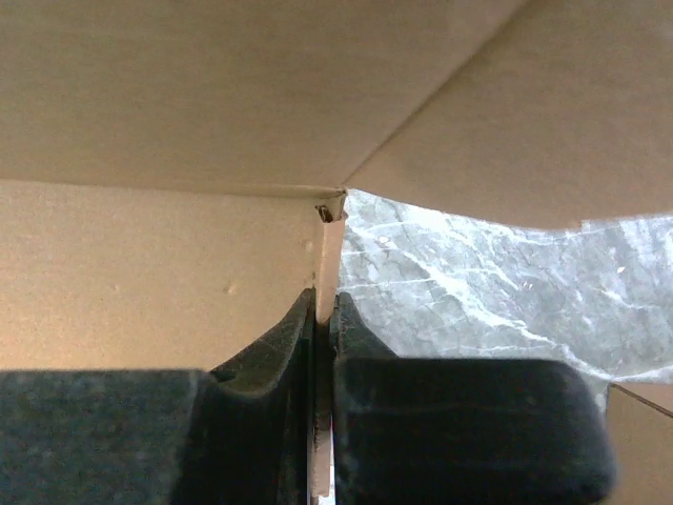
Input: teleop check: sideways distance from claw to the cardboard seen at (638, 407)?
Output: 128 mm to the right
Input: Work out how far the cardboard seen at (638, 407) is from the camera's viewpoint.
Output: 173 mm
